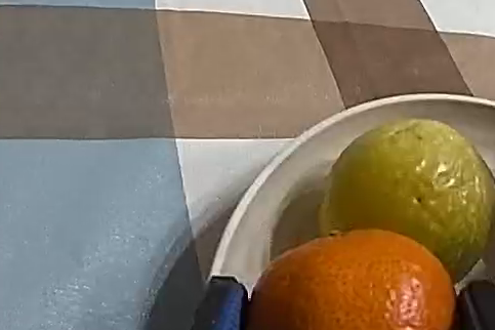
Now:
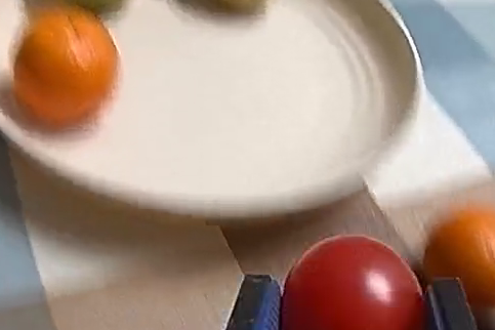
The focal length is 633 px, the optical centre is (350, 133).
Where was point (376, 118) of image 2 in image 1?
out of view
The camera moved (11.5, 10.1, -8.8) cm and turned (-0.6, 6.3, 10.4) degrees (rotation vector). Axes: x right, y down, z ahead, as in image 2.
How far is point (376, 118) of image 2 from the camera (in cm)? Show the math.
In image 1: out of view, so can't triangulate
Estimated depth ≈ 27.1 cm
